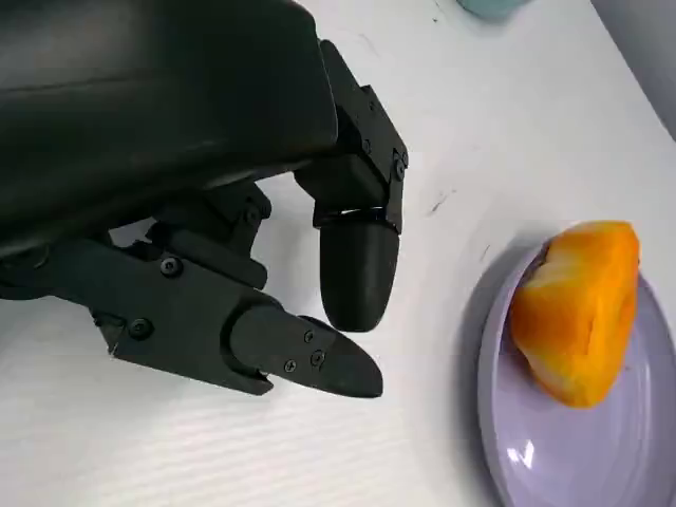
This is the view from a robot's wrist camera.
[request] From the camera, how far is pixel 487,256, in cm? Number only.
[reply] 25.6
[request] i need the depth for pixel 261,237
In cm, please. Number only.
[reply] 18.7
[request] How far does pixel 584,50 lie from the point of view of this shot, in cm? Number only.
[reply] 34.9
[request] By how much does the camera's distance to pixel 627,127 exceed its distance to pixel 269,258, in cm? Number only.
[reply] 17.9
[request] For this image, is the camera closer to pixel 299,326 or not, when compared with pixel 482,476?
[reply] Yep
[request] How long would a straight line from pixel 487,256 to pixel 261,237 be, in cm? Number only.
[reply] 14.3
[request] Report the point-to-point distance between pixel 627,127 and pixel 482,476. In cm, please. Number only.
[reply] 32.7
